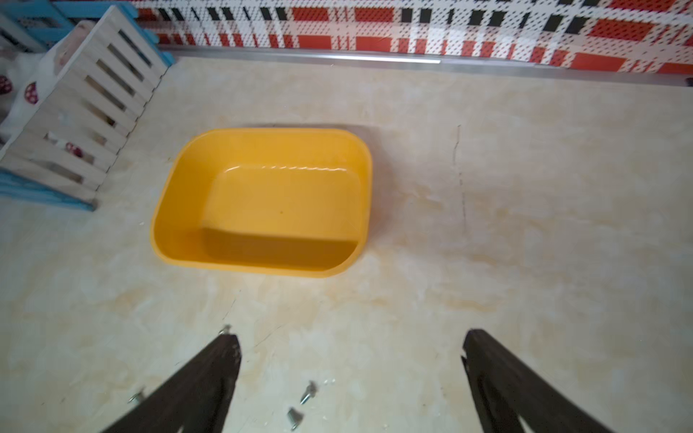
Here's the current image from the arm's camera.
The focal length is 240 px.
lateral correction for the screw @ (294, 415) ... Left
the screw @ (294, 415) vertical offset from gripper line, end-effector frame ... 198 millimetres down
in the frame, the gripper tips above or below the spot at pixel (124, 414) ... Above
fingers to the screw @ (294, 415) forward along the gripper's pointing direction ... 74 millimetres
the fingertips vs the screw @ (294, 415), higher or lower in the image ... Higher
